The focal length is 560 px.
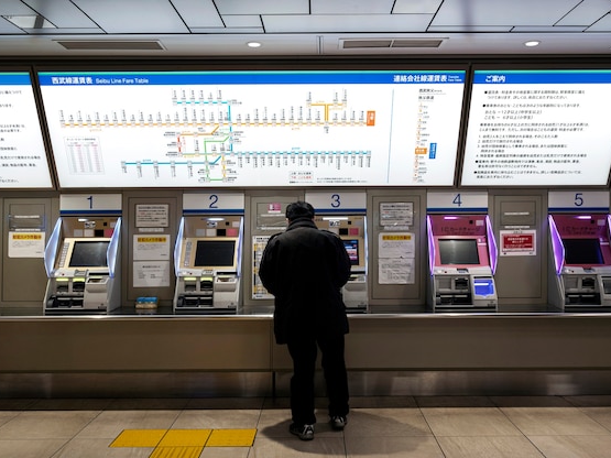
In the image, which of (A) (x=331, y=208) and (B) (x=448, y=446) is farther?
(A) (x=331, y=208)

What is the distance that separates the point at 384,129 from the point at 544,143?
1.35 meters

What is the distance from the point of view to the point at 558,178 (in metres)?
4.79

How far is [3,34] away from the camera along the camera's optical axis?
4066 millimetres

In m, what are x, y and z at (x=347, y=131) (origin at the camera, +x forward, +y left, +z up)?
(4.70, -0.35, 0.81)

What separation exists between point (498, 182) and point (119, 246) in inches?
129

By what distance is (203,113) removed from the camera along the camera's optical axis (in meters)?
4.70

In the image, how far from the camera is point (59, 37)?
4.14 meters

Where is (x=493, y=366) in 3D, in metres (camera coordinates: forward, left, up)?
(4.38, -1.46, -1.07)

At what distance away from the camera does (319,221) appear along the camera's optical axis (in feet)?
15.7

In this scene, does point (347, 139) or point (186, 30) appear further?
point (347, 139)

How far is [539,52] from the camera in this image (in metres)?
4.54

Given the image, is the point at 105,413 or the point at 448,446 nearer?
the point at 448,446

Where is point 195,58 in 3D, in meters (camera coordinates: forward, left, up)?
(4.63, 0.90, 1.39)

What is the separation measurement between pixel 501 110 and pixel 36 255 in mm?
4129

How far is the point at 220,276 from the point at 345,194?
127 cm

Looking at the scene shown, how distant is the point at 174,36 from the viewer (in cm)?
413

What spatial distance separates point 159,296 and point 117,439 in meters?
1.41

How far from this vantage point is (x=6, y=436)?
380 centimetres

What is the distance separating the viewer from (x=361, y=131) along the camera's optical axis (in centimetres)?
470

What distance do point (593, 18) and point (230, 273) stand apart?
10.4ft
